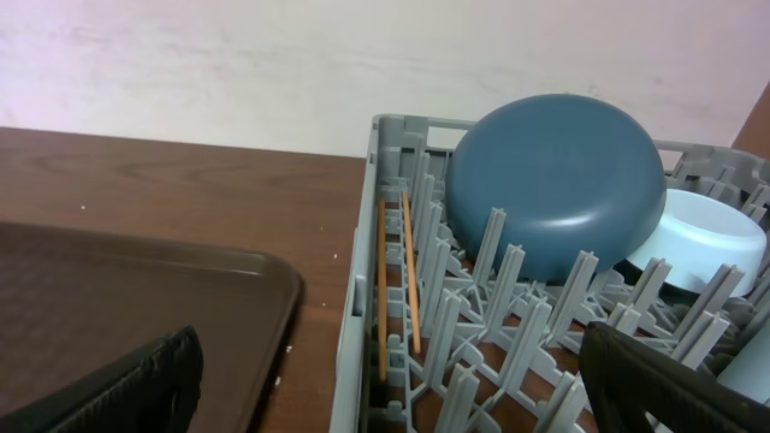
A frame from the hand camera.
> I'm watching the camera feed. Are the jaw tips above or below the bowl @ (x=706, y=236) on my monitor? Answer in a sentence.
The jaw tips appear below the bowl @ (x=706, y=236) in the frame.
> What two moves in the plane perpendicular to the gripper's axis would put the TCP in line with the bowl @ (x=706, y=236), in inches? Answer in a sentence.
The gripper should go 10.3 inches to the right and 2.9 inches down.
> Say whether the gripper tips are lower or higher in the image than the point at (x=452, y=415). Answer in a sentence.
The gripper tips are higher in the image.
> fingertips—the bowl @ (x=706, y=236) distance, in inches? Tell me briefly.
13.4 inches away.
